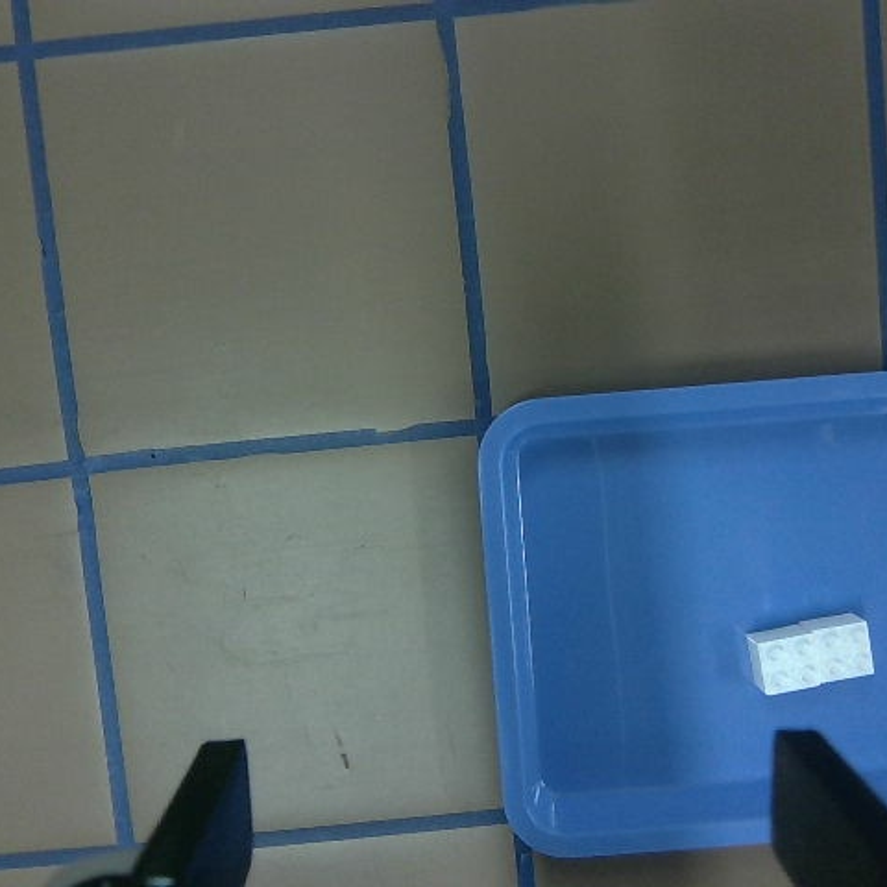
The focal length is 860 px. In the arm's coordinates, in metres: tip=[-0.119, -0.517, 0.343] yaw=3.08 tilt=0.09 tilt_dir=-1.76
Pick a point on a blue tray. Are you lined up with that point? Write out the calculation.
Blue tray: at (660, 525)
Where the gripper would land: (457, 527)
Error right in the image ~ 0.119 m
Error up in the image ~ -0.002 m
Image right, in the arm's axes = (cos(yaw), sin(yaw)) = (cos(3.08), sin(3.08)) = (-0.998, 0.062)
Image up, in the arm's axes = (-sin(yaw), cos(yaw)) = (-0.062, -0.998)
Move = error right * image right + error up * image up = 0.119 * (-0.998, 0.062) + (-0.002) * (-0.062, -0.998) = (-0.119, 0.009) m
Goal = tip + move = (-0.119, -0.517) + (-0.119, 0.009) = (-0.238, -0.508) m
Length of the move = sqrt((-0.119)**2 + 0.009**2) = 0.119 m
Lined up (within 0.02 m)? 0.119 >= 0.02, so no
